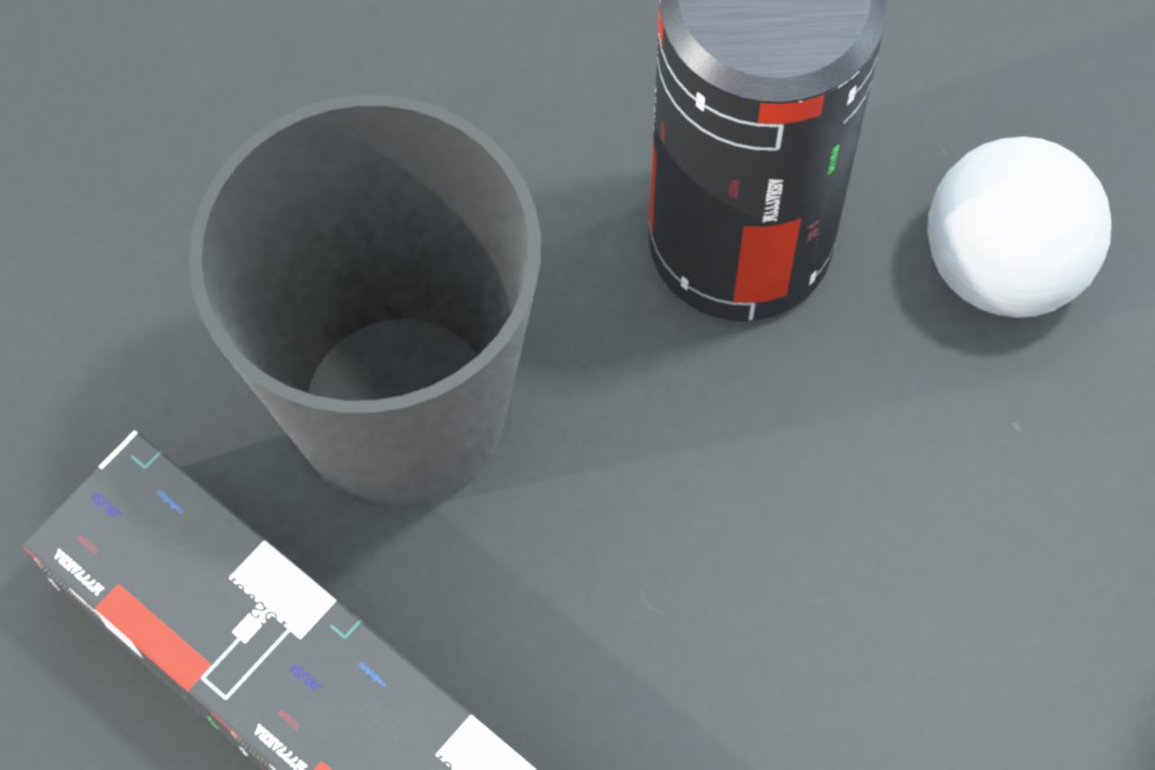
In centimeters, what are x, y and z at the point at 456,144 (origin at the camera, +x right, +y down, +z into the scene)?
(-3.0, -5.9, 54.7)

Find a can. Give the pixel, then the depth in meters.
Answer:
(755,145), 0.534 meters

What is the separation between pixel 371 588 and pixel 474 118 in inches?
5.78

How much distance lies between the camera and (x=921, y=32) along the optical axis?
2.198 ft

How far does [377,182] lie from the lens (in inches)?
22.50

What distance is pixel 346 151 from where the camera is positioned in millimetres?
558

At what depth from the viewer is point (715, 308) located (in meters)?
0.626

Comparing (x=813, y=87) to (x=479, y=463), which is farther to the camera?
(x=479, y=463)

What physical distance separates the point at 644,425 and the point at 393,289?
3.12 inches

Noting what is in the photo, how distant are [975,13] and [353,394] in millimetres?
221

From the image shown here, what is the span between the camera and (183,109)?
662 mm

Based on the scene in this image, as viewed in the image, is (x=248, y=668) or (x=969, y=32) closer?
(x=248, y=668)

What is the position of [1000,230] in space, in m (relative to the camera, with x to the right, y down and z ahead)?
(0.113, -0.041, 0.595)

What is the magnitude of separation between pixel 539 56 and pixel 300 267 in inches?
4.76

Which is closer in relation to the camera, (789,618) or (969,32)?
(789,618)

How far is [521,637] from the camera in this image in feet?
1.971

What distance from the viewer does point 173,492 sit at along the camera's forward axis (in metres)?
0.580

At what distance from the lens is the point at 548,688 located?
595 mm
